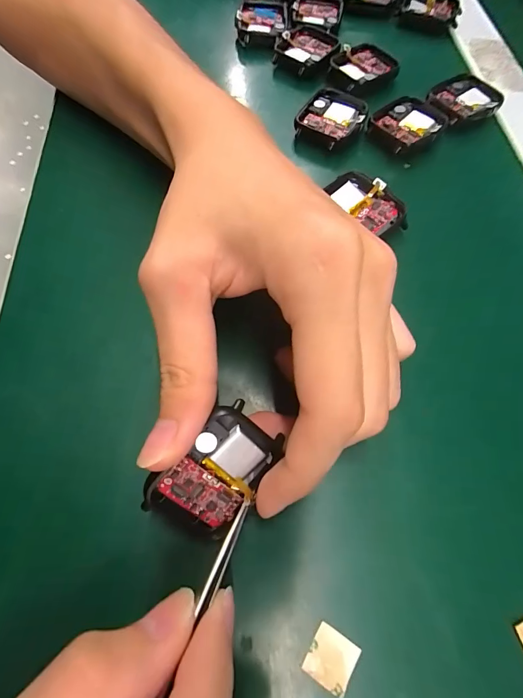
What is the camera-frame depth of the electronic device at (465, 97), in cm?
22.6
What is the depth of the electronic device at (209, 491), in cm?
12.1
